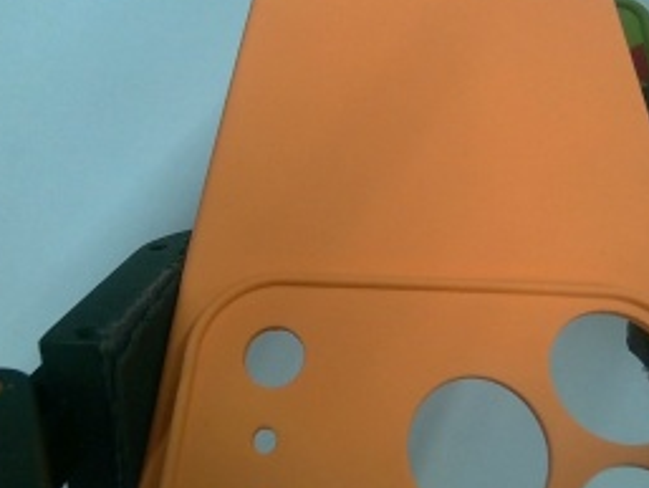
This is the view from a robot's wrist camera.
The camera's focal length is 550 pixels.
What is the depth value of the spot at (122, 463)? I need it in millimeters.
68
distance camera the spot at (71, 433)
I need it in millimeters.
68
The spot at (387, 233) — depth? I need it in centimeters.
8.0
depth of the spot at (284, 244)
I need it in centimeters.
8.1
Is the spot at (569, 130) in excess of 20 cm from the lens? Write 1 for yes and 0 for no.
0
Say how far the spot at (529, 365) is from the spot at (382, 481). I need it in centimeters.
2.4
